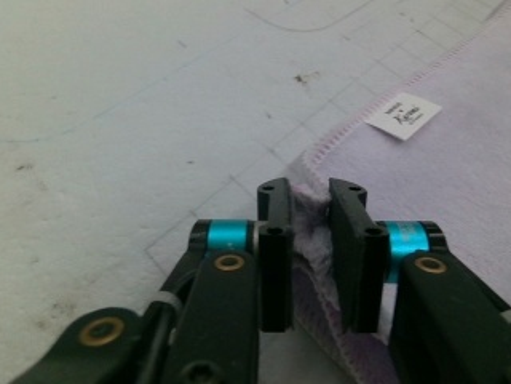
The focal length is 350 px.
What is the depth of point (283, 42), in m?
0.17
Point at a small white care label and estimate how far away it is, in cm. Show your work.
Location: (403, 117)
Edge pixels: (389, 99), (416, 130)
Size in pixels = sqrt((416 - 389)^2 + (130 - 99)^2) = 41 px
True size ≈ 1.8 cm
Depth = focal length * true size / size in pixels = 350 * 1.8 / 41 = 15.4 cm
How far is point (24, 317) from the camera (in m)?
0.10
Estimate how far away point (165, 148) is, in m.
0.13
